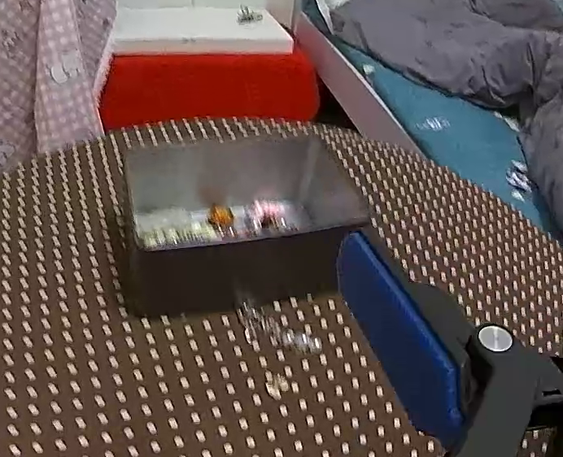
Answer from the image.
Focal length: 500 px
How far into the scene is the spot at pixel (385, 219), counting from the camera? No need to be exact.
Approximately 41 cm.
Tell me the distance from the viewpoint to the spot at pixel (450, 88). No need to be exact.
Approximately 122 cm.
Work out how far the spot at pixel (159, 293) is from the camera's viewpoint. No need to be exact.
Approximately 28 cm.
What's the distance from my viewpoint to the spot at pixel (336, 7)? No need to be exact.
Approximately 143 cm.
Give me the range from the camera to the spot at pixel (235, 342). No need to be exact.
Approximately 30 cm.
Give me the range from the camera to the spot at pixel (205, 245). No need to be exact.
Approximately 26 cm.
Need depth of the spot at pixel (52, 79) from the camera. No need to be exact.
Approximately 83 cm.
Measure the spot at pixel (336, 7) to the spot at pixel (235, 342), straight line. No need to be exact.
Approximately 136 cm.
